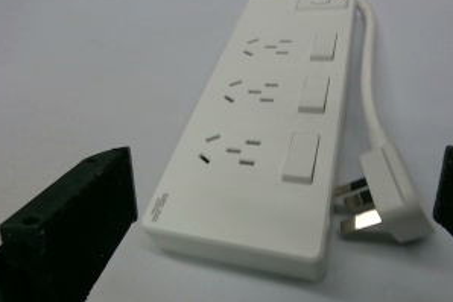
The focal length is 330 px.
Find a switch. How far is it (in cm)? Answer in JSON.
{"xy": [303, 147], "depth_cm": 16.5}
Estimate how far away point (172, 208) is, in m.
0.158
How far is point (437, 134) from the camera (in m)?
0.185
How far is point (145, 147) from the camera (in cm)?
21.9
